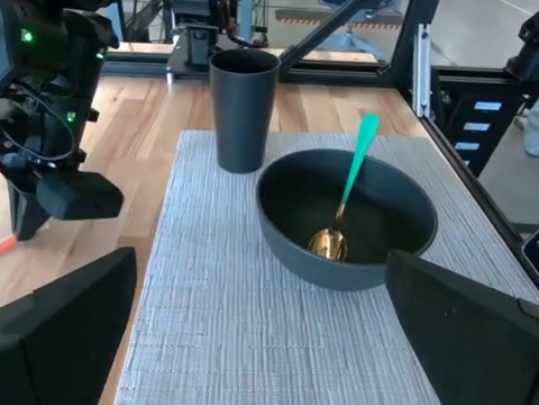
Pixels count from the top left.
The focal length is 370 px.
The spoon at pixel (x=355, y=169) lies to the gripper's right.
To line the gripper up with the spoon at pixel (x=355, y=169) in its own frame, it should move 10.1 cm right and 2.9 cm down.
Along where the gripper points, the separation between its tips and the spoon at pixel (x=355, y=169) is 23.7 cm.
